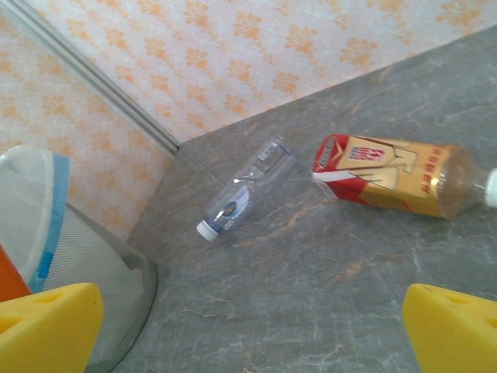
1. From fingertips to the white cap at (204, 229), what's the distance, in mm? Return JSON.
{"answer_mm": 358}
